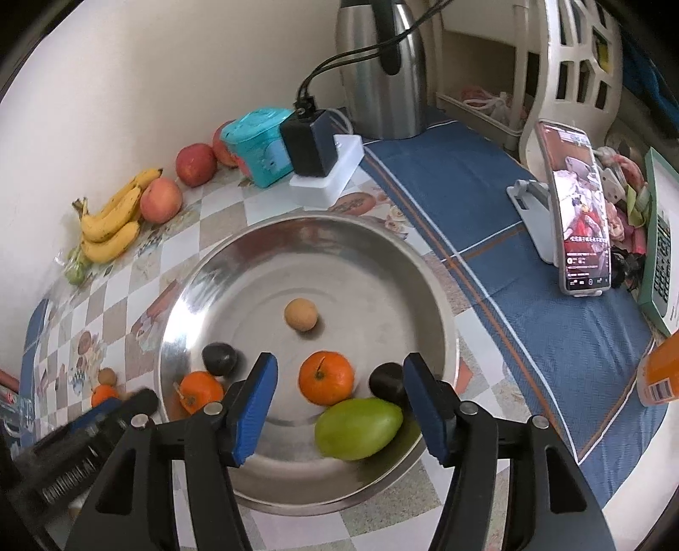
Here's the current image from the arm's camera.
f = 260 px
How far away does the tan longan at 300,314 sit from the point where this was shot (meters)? ~0.189 meters.
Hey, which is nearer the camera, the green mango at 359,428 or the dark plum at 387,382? The green mango.
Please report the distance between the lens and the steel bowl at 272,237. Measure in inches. ~9.1 inches.
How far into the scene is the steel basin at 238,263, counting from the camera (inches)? ~9.2 inches.
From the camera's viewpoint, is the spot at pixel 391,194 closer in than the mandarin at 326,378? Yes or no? No.
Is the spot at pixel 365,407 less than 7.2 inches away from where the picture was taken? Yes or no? Yes.
